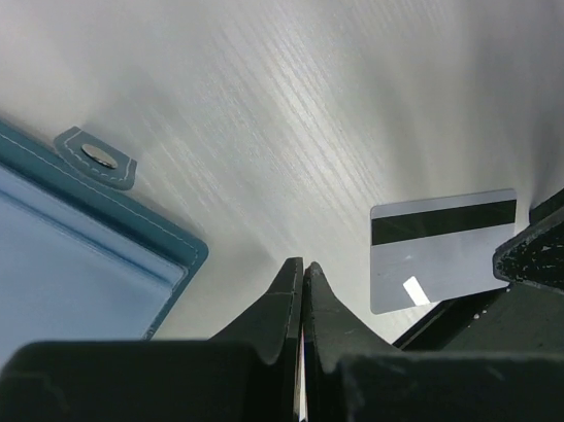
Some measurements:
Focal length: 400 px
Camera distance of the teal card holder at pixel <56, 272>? I'd estimate 14.1 centimetres.
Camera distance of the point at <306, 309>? I'd estimate 9.7 centimetres.
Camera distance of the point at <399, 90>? I'd estimate 17.5 centimetres.
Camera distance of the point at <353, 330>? I'd estimate 8.2 centimetres.
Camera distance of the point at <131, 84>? I'd estimate 14.5 centimetres.
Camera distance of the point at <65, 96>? I'd estimate 14.0 centimetres.
